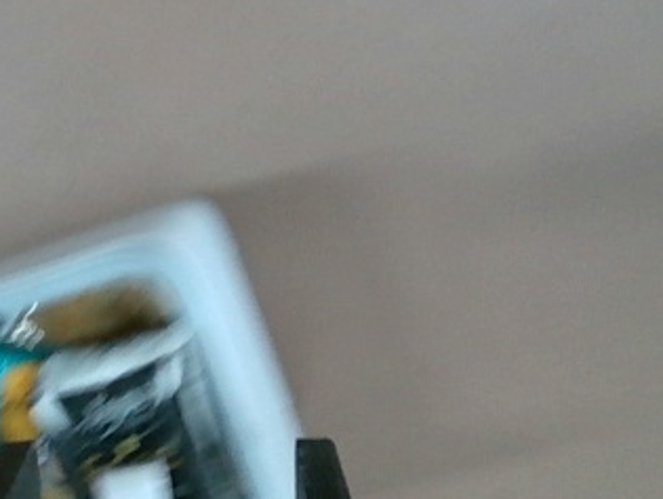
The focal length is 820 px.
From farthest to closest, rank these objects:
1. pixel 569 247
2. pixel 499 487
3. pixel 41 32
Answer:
1. pixel 499 487
2. pixel 569 247
3. pixel 41 32

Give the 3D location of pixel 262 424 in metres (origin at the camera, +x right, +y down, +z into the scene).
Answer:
(-0.024, 0.058, 0.277)

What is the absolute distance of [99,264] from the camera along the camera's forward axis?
25.4cm

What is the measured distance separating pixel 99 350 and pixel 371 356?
0.160 meters

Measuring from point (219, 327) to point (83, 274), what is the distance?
47 mm

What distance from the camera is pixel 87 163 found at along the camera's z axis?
0.366m

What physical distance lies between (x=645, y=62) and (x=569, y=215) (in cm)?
7.3

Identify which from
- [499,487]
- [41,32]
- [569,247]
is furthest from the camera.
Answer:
[499,487]

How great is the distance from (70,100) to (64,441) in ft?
0.537

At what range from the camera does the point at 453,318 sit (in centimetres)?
38.8

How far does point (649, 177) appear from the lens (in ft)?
1.232

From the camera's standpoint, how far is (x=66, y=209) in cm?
37.0

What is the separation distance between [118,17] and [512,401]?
9.93 inches

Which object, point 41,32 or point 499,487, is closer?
point 41,32

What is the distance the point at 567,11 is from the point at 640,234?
104 millimetres

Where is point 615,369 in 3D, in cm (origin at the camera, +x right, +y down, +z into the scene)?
(12.7, 5.3, 39.5)

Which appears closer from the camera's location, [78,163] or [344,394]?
[78,163]

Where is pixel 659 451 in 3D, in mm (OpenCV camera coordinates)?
(149, 92, 405)

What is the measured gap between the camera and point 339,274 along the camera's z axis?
1.252 ft

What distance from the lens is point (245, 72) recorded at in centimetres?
35.9

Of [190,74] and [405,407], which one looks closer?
[190,74]

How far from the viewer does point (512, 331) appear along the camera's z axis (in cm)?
39.0

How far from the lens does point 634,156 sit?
0.373 m
